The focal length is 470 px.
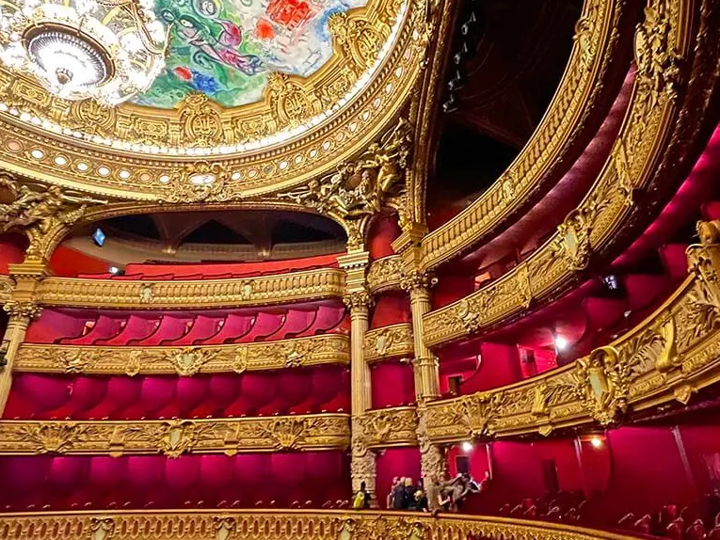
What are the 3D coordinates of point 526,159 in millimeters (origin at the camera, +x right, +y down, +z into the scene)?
(2232, -1523, 6450)

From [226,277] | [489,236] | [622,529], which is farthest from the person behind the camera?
[226,277]

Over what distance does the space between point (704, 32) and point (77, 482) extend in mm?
11649

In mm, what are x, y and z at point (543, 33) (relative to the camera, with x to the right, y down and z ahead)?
(2959, -3875, 7607)

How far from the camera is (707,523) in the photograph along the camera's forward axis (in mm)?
4302

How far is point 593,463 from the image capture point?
6647 mm

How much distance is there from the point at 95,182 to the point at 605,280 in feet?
35.5

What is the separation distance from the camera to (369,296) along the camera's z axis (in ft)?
31.5

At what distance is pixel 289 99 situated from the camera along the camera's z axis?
10841 millimetres

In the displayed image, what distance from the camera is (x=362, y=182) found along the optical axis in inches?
393

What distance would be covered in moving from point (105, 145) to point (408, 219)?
25.0 feet

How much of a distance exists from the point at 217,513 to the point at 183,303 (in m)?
4.51

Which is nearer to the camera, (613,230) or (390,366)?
(613,230)

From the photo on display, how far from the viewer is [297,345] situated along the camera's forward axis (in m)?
9.62

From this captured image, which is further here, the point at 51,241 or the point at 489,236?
the point at 51,241

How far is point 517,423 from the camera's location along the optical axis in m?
5.87

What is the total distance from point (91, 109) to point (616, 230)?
37.9ft

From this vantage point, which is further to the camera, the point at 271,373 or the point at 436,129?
the point at 271,373

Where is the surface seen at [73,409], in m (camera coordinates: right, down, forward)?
(-6.07, 2.92, 9.76)

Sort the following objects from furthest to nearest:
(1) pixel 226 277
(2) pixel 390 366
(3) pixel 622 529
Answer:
1. (1) pixel 226 277
2. (2) pixel 390 366
3. (3) pixel 622 529

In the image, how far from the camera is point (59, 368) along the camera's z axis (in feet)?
31.4

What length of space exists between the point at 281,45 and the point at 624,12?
7830mm

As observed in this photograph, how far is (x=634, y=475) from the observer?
17.9 feet
